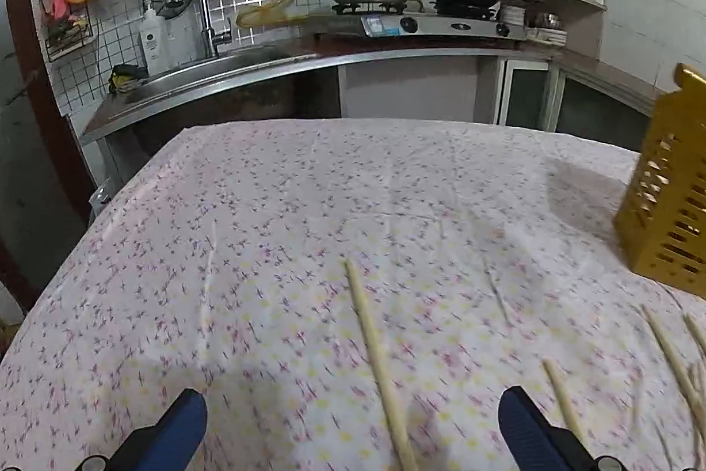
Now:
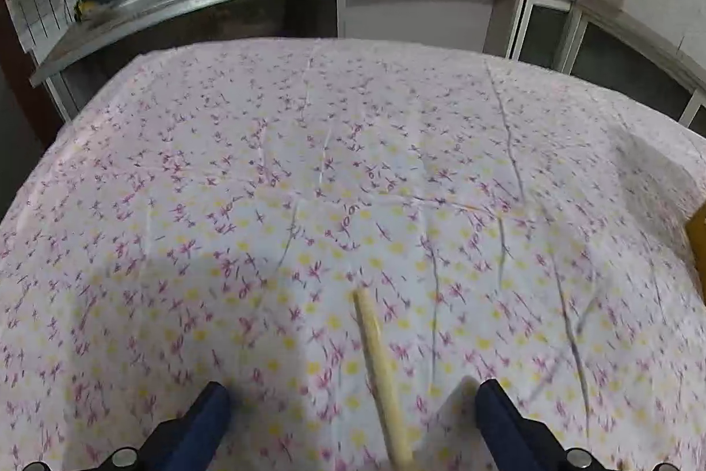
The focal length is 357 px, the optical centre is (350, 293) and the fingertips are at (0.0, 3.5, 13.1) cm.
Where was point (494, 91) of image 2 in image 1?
[450, 146]
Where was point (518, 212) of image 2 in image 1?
[453, 216]
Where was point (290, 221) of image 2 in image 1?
[306, 229]
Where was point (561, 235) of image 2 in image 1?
[483, 226]
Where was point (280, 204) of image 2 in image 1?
[300, 221]
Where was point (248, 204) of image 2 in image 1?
[280, 222]
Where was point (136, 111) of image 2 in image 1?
[193, 168]
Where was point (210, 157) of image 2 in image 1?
[253, 196]
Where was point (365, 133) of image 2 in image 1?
[354, 180]
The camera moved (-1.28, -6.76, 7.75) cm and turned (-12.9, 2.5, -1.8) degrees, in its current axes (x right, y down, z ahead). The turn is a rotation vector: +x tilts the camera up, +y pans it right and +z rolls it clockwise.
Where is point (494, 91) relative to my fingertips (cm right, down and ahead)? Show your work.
In image 1: (450, 146)
Lens distortion: too large to triangulate
Estimated depth ≈ 21.5 cm
Right of the camera ≈ 10.6 cm
Down from the camera ≈ -14.8 cm
Offset = (right, down, depth) - fingertips = (10.6, -14.8, 21.5) - (0.0, 3.5, 13.1) = (10.6, -18.3, 8.4) cm
Between the fingers? no
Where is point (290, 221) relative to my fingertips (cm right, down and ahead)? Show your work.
In image 1: (306, 229)
Lens distortion: small
With the camera's turn undone = (306, 229) rotated by (12.9, -2.5, 1.8) degrees = (290, 138)
Parallax in y = 138 - 221 = -83 px
Pixels from centre = 138 - 293 = -155 px
Depth = (focal length × move down - pixels from centre × move ahead) / parallax = (357 × (-6.76) - (-155) × 7.75) / (-83) = (-2413.32 - (-1201.25)) / (-83) = -1212.07 / (-83) = 14.6 cm
Right of the camera = (x - centre x) × depth / focal length = (290 - 350) × 14.6 / 357 = -2.5 cm
Down from the camera = (y - centre y) × depth / focal length = (221 - 293) × 14.6 / 357 = -2.9 cm
Offset = (right, down, depth) - fingertips = (-2.5, -2.9, 14.6) - (0.0, 3.5, 13.1) = (-2.5, -6.4, 1.5) cm
Between the fingers? no
